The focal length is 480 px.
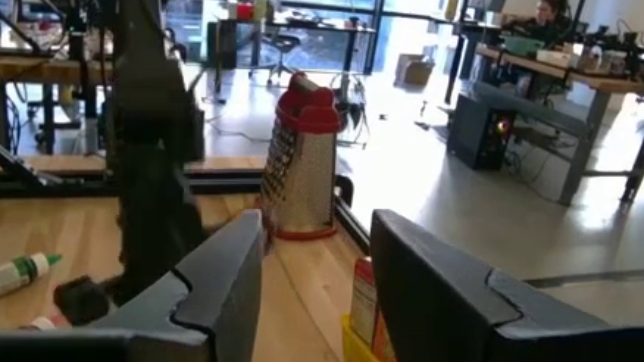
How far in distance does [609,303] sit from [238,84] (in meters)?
3.522

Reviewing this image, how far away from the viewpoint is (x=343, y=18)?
4.483 m

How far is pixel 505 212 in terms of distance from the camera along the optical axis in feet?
9.923

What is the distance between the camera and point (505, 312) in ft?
0.213

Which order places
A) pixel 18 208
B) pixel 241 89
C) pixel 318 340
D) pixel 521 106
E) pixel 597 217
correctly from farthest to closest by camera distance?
pixel 241 89 → pixel 521 106 → pixel 597 217 → pixel 18 208 → pixel 318 340

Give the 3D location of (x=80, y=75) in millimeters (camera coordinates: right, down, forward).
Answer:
(-861, -373, 1618)

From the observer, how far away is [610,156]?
11.730ft

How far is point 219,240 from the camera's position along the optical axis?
87 mm

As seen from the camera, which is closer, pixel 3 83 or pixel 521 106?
pixel 3 83

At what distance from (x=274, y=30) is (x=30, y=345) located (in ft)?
14.651

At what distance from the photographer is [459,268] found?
78mm

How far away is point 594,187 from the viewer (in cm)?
358.9

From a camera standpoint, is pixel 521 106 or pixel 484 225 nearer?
pixel 484 225

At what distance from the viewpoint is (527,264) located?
8.203ft

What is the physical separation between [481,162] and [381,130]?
3.153 ft

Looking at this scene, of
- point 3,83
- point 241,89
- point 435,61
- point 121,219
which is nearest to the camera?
point 121,219

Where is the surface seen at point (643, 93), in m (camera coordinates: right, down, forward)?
(1.959, -0.540, 3.057)

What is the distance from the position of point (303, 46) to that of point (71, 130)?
2.424 m

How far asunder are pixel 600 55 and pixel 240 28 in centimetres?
278.2

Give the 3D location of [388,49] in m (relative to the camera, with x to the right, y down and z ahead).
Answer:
(0.655, -1.304, 4.742)

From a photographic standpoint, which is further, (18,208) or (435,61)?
(435,61)

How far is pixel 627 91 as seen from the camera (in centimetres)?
301.9

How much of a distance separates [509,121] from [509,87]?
35.4 centimetres
